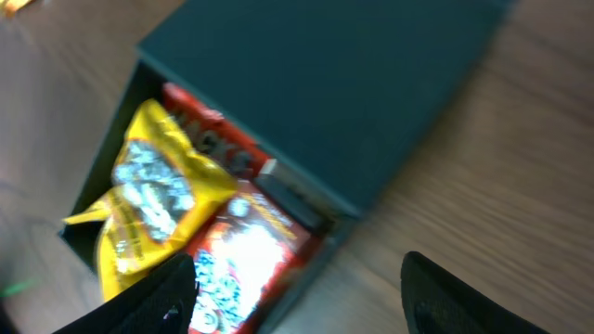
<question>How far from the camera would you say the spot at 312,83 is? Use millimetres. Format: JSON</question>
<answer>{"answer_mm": 199}</answer>
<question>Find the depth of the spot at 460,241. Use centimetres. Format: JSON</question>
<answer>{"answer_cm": 22.7}</answer>
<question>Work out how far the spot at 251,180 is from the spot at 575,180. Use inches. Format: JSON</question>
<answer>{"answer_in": 8.6}</answer>
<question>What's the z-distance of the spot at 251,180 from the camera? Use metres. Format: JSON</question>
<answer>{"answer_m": 0.213}</answer>
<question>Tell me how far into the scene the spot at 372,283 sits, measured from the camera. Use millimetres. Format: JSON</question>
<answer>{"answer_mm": 251}</answer>
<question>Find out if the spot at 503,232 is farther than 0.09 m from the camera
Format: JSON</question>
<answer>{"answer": true}</answer>
